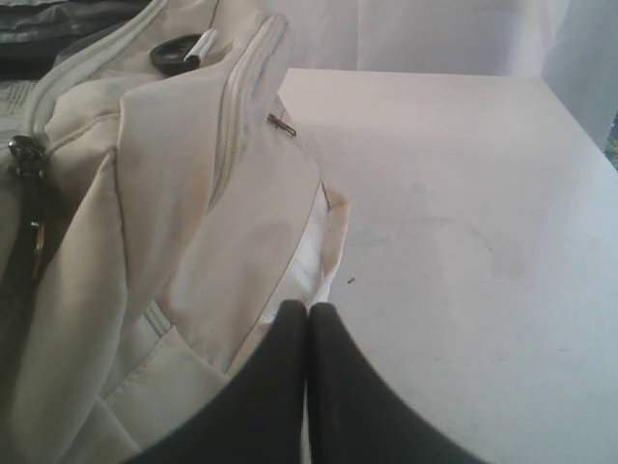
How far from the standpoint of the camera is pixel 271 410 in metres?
0.071

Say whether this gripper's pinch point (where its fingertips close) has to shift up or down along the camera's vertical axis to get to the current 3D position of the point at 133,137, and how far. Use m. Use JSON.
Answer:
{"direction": "up", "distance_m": 0.060}

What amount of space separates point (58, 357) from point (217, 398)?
138 millimetres

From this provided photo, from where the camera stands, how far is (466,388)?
29.2 cm

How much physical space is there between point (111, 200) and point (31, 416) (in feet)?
0.290

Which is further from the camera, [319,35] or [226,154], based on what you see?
[319,35]

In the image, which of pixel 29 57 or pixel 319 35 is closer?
pixel 29 57

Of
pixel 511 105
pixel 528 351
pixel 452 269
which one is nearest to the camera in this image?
pixel 528 351

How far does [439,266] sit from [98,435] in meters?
0.265

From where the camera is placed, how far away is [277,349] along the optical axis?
9.1 cm

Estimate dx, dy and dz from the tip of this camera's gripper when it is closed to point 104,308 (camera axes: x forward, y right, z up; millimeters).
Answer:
(62, -77, -5)

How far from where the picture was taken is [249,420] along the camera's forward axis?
6.8 cm

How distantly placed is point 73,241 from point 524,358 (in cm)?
27.4

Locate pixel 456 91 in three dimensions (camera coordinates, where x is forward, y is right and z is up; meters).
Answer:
(0.655, 0.204, 0.164)

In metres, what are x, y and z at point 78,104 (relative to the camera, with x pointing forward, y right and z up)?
(0.194, -0.092, 0.043)

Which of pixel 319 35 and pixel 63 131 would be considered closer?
pixel 63 131

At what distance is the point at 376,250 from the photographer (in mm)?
393

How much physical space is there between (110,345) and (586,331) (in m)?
0.300

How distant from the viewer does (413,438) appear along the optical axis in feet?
0.215

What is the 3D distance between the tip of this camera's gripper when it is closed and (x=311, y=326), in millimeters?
20

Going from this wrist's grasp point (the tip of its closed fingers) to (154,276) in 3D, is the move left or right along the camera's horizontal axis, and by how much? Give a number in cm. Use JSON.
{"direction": "left", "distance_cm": 6.2}

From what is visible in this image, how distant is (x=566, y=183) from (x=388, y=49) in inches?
15.93

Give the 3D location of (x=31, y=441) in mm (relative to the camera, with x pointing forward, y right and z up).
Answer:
(183, -106, -88)

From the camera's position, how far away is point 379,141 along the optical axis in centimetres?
54.4

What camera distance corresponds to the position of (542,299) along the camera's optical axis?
349mm

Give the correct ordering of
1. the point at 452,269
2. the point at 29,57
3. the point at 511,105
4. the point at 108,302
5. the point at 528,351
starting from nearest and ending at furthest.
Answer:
the point at 108,302 → the point at 528,351 → the point at 452,269 → the point at 29,57 → the point at 511,105

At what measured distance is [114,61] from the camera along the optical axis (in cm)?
26.0
